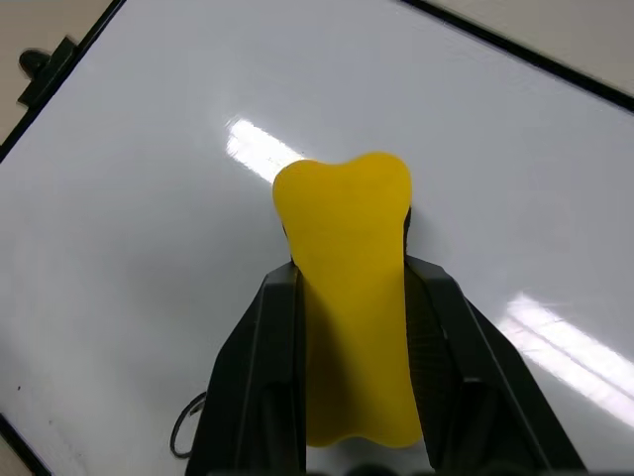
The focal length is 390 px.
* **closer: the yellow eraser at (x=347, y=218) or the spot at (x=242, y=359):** spot at (x=242, y=359)
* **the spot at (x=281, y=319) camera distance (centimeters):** 7.1
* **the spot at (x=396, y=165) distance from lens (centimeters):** 9.8
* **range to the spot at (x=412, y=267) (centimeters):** 8.9
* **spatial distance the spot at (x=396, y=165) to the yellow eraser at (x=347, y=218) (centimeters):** 1.9
